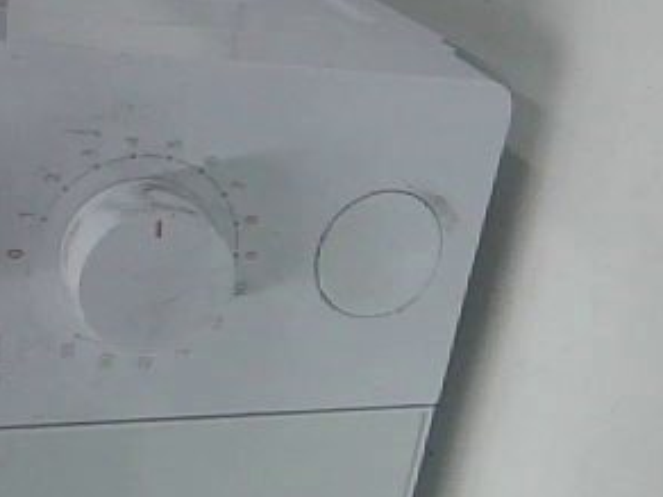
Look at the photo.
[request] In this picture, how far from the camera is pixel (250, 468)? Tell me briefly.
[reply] Looks like 30.0 cm.
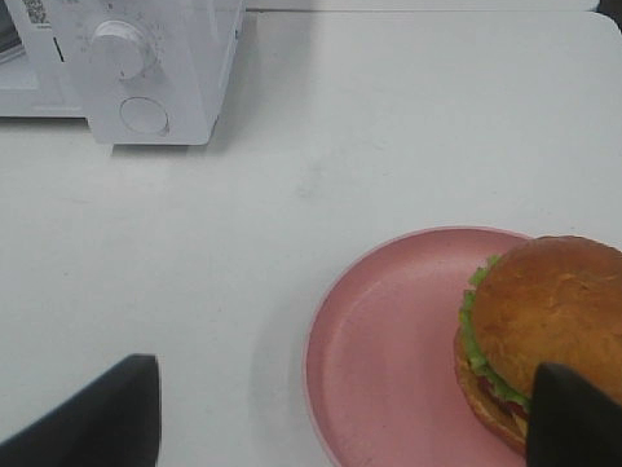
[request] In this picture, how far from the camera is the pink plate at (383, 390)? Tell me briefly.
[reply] Looks like 38.4 cm.
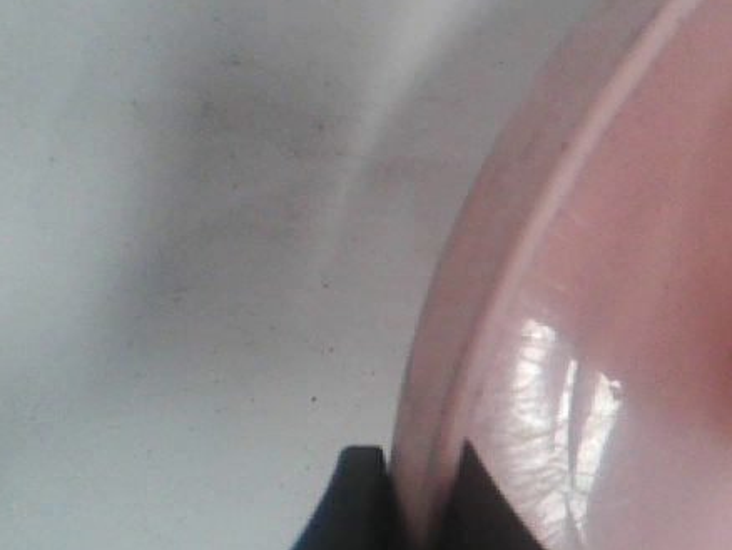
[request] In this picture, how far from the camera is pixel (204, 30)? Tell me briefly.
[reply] Looks like 16.3 cm.
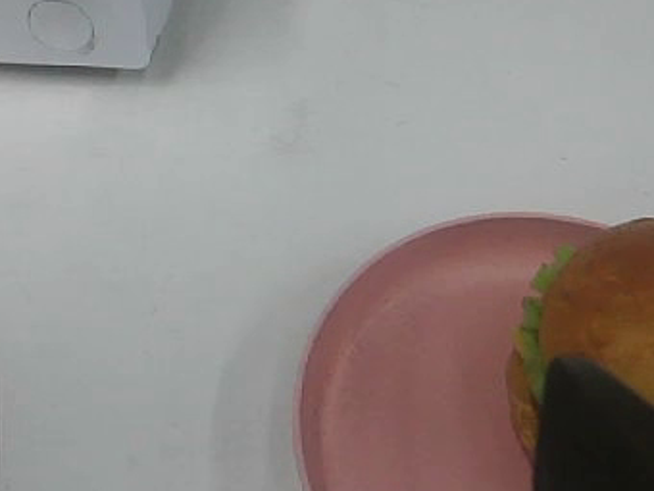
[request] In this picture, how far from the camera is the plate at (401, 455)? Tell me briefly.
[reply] Looks like 39.5 cm.
